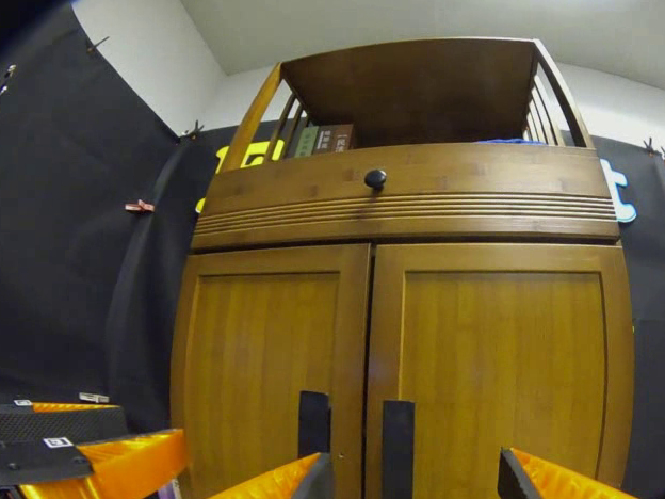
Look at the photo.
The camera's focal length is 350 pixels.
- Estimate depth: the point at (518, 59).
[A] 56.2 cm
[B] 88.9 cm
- [A] 56.2 cm
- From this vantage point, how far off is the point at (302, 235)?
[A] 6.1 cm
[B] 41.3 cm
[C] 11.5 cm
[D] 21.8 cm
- [B] 41.3 cm
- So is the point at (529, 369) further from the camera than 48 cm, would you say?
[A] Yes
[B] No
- [B] No
